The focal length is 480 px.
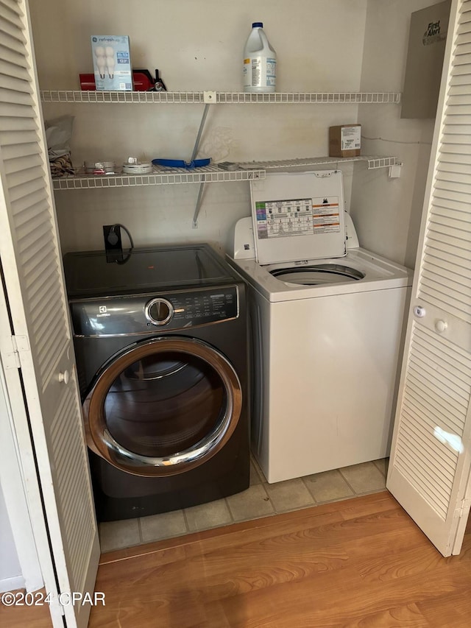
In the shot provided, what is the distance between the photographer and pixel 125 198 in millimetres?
2143

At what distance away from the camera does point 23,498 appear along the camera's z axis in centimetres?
140

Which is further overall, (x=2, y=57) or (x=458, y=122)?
(x=458, y=122)

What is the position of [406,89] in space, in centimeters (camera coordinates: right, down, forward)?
(68, -90, 192)

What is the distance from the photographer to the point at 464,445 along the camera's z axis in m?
1.53

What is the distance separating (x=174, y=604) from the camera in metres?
1.59

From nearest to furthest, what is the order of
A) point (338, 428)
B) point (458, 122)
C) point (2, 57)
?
1. point (2, 57)
2. point (458, 122)
3. point (338, 428)

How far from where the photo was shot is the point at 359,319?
1.90m

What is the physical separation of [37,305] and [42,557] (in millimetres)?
652

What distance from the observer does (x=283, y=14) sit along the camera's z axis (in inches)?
82.3

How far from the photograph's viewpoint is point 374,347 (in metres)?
1.97

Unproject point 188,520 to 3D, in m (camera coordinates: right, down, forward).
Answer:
(-0.19, 0.82, 1.91)

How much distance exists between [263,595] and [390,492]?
2.37 feet

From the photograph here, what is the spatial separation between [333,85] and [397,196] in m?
0.63

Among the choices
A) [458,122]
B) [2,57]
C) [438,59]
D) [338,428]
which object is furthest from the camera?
[338,428]

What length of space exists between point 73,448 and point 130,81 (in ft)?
4.11

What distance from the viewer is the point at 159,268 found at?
1.88m

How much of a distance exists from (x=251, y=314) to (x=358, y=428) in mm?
691

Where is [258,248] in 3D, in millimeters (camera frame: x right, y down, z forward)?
(106, -300, 2201)

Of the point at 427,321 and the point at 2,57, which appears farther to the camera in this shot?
the point at 427,321

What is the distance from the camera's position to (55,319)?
51.4 inches

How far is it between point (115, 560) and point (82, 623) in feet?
1.02
